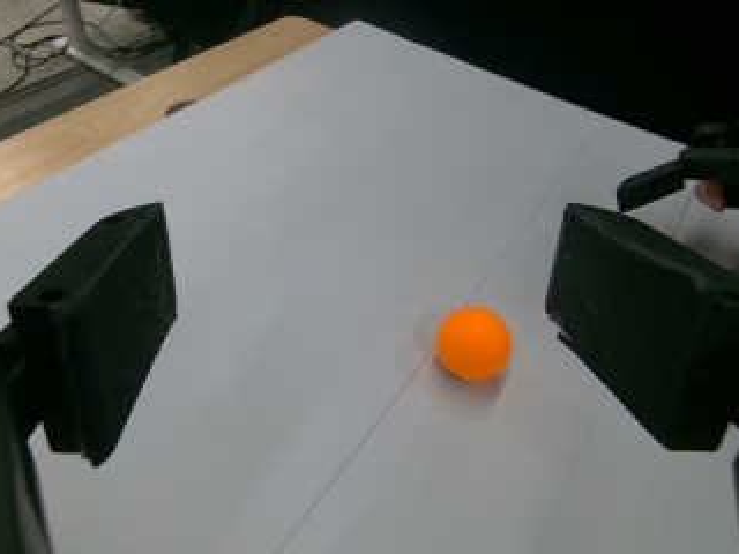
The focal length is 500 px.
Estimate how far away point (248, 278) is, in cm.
32.1
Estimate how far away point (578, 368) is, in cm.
29.4
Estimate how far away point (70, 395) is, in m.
0.073
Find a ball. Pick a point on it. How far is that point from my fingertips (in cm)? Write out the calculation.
Where the fingertips would meet: at (351, 255), depth ≈ 10.8 cm
Ball: at (474, 342), depth ≈ 25.8 cm
Forward = object depth − fingertip depth = 25.8 − 10.8 = 15.0 cm
Right of the fingertips ≈ 7.0 cm
Down from the fingertips ≈ 3.8 cm
Straight-line distance = √(forward² + right² + down²) = √(15.0² + 7.0² + 3.8²) = 17.0 cm
